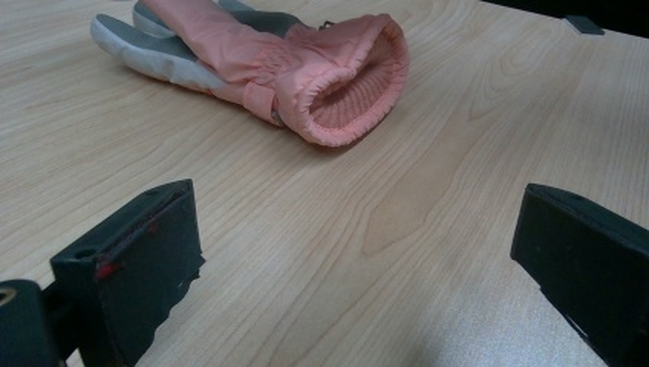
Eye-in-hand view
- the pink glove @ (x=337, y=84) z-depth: 17 centimeters
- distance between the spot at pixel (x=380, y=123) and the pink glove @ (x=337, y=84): 5 centimeters
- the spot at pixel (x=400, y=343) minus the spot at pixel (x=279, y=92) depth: -6 centimeters
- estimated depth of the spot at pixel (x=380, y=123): 21 centimeters
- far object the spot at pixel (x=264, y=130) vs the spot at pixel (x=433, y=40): the spot at pixel (x=433, y=40)
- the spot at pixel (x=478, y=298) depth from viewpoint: 13 centimeters
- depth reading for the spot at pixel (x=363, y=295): 13 centimeters
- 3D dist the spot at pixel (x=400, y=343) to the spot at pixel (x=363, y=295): 2 centimeters
